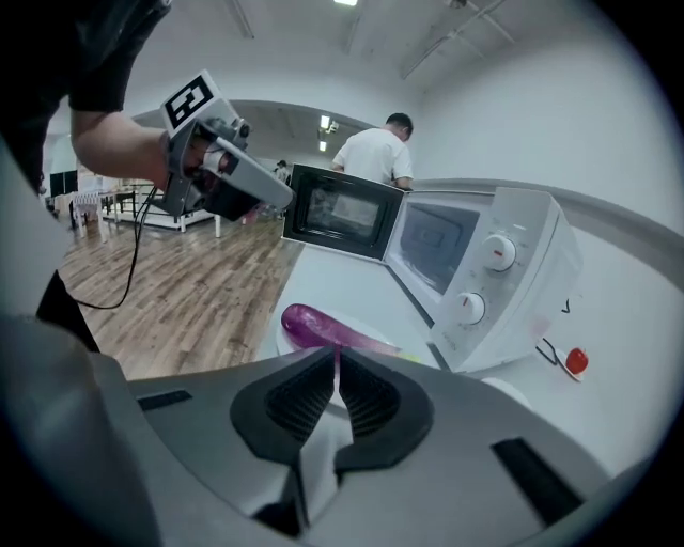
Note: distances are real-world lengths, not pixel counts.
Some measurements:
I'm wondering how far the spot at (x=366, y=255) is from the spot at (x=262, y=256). 2006 millimetres.
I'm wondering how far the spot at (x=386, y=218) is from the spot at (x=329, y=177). 219 millimetres.
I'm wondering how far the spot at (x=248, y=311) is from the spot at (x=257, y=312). 71 millimetres.
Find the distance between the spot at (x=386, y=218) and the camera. 500 millimetres.
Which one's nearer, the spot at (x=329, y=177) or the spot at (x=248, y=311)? The spot at (x=329, y=177).
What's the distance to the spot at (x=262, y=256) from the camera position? 2165 millimetres.
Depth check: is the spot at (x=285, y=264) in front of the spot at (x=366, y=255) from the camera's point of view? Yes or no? No.
